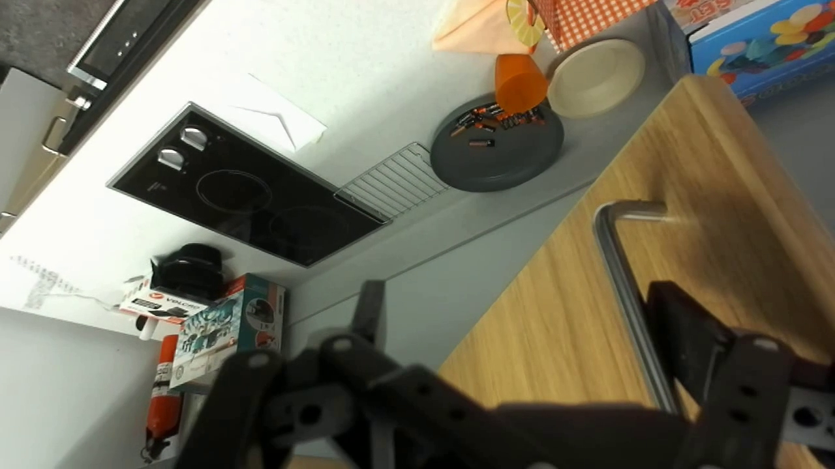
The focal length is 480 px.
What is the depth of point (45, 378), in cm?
136.3
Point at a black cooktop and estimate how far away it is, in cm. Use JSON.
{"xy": [207, 174], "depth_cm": 93.3}
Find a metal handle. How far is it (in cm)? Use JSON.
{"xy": [56, 118], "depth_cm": 121.9}
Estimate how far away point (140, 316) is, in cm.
134.6
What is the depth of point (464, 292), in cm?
101.9
